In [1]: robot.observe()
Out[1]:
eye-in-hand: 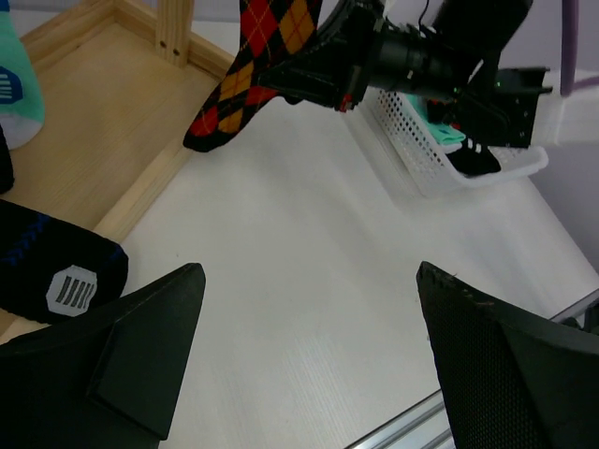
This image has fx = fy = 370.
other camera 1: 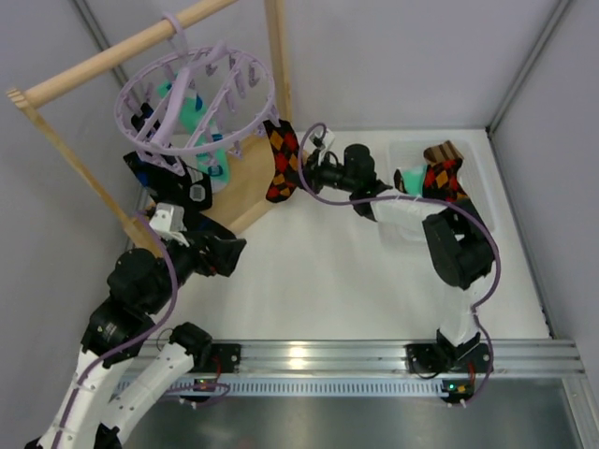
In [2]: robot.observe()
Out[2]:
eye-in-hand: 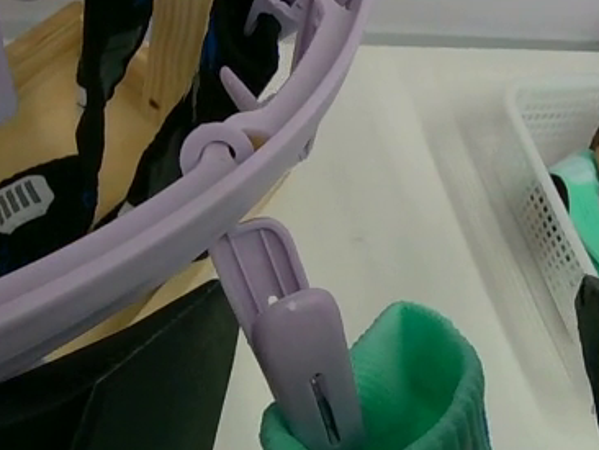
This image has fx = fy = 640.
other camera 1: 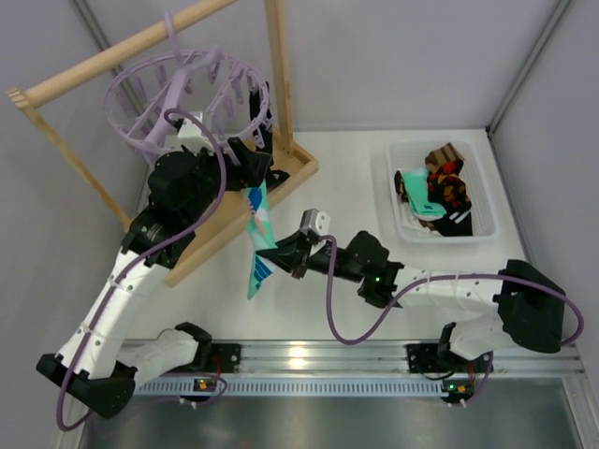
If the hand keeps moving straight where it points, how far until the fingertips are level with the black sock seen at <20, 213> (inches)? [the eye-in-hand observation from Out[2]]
8.1 inches
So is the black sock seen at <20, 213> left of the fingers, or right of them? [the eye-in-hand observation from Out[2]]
left
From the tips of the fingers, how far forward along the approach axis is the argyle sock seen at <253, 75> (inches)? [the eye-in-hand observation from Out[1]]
10.7 inches
